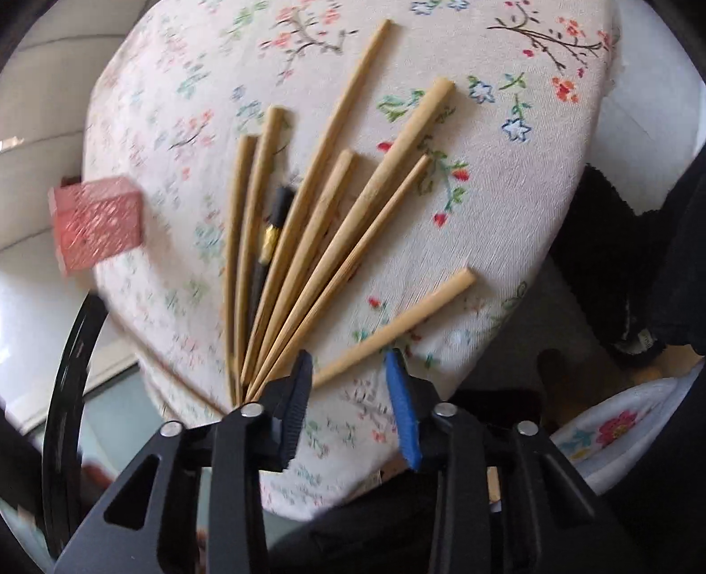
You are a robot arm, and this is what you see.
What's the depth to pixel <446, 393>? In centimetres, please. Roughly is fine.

Around 12 cm

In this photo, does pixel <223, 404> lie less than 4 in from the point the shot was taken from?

No

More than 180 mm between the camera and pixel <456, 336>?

No

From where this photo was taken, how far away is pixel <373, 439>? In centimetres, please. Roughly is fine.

Around 16 cm

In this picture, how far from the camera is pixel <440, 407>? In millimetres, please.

Around 76 mm

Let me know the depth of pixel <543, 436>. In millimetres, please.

Around 59 mm

